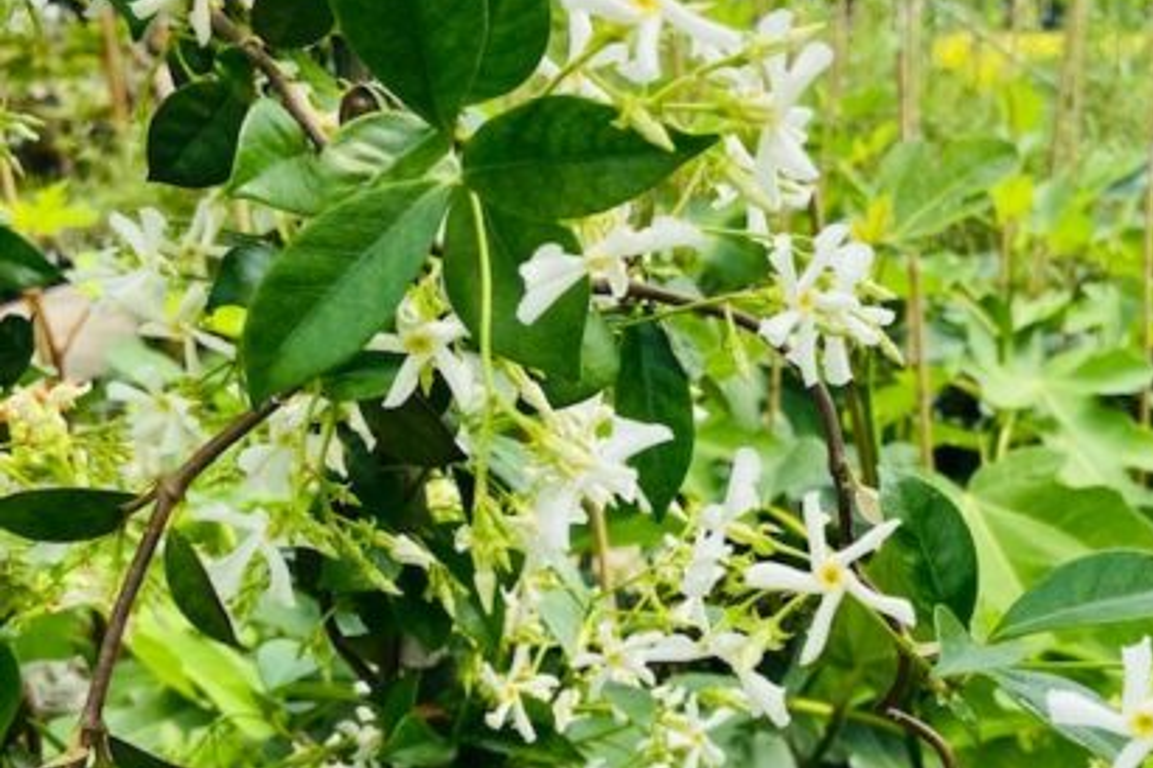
How much distance lies between the green leaf at pixel (x=568, y=158) and the spot at pixel (x=657, y=396), point to point in inches? Digits only.

5.9

Estimate depth: the spot at pixel (x=834, y=281). Answer in inches. Digits only.

24.8

How far does the spot at pixel (x=497, y=183) sit from the spot at pixel (x=834, y=281) in inches? Digits only.

4.1

If you measured from the camera, would the spot at pixel (x=497, y=183) or the spot at pixel (x=657, y=396) be closer?

spot at pixel (x=497, y=183)

Is distance camera to the spot at pixel (x=486, y=194) smaller than 40 inches? True or false?

True

What is the distance between the camera and the green leaf at pixel (x=568, y=158) in inches? Digits only.

22.0

